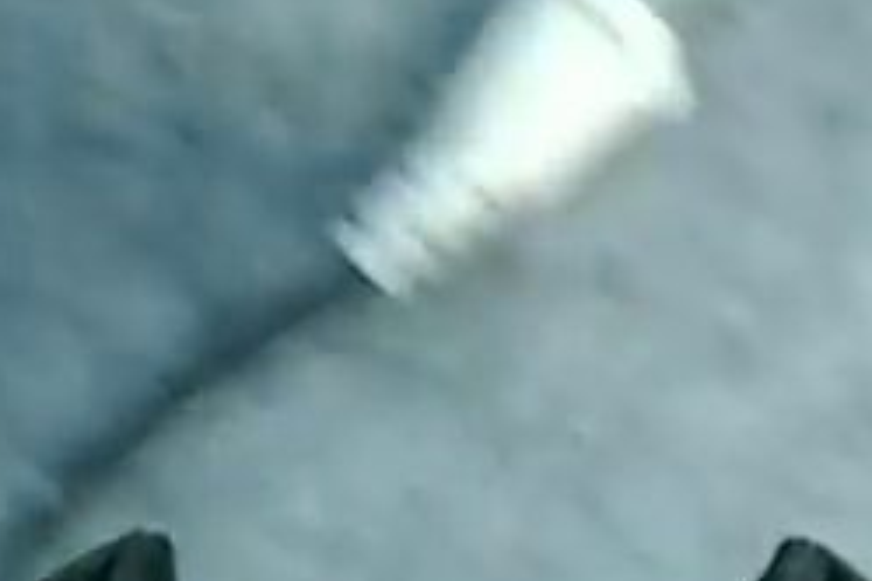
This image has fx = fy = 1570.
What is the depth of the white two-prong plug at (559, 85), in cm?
17.1
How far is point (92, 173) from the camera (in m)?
0.178
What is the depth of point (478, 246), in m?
0.176
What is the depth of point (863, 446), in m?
0.173
